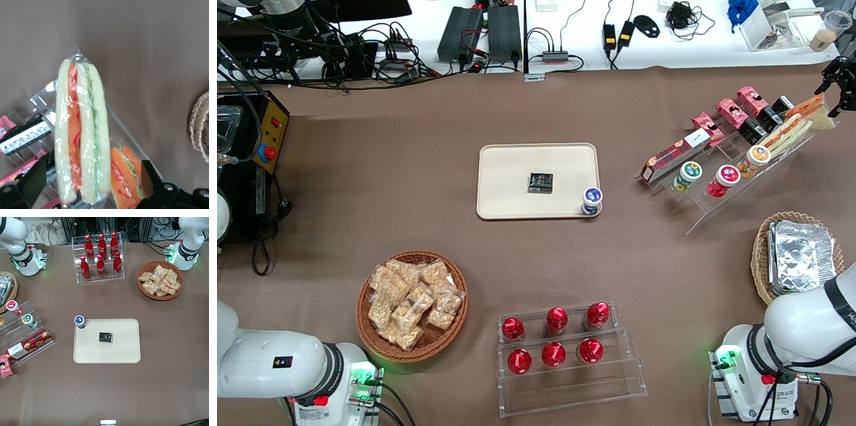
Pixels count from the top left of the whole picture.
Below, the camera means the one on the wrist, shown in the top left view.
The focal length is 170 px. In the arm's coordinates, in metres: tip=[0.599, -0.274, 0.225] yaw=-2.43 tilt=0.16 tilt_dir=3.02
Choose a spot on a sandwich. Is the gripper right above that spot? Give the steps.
Sandwich: pixel (81, 135)
Spot straight below the gripper: (94, 162)
Error right in the image ≈ -0.011 m
Error up in the image ≈ 0.024 m
Image right, in the arm's axes = (cos(yaw), sin(yaw)) = (cos(-2.43), sin(-2.43)) = (-0.757, -0.653)
Image up, in the arm's axes = (-sin(yaw), cos(yaw)) = (0.653, -0.757)
Move = error right × image right + error up × image up = -0.011 × (-0.757, -0.653) + 0.024 × (0.653, -0.757) = (0.024, -0.011) m
Goal = tip + move = (0.599, -0.274) + (0.024, -0.011) = (0.623, -0.285) m
Distance to move = √(0.024² + (-0.011)²) = 0.026 m
Lined up (within 0.02 m)? 0.026 ≥ 0.02, so no
